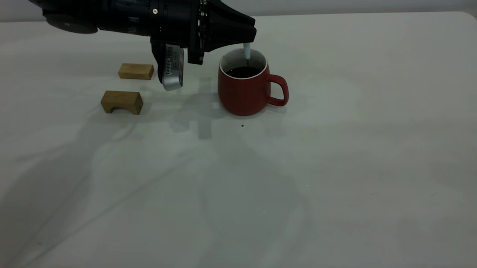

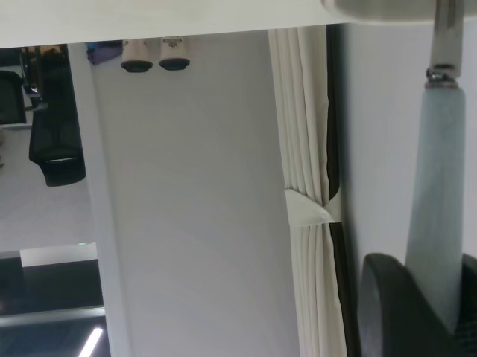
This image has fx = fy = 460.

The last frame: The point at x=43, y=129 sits 2.09 m from the camera.
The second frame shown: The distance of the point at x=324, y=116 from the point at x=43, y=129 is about 1.62 m.
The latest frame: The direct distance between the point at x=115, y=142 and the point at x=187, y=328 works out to 0.51 m.
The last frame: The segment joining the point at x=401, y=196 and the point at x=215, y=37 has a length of 0.65 m.
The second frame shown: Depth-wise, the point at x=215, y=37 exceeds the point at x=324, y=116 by 0.25 m.
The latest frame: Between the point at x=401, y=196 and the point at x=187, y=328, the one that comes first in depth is the point at x=401, y=196.
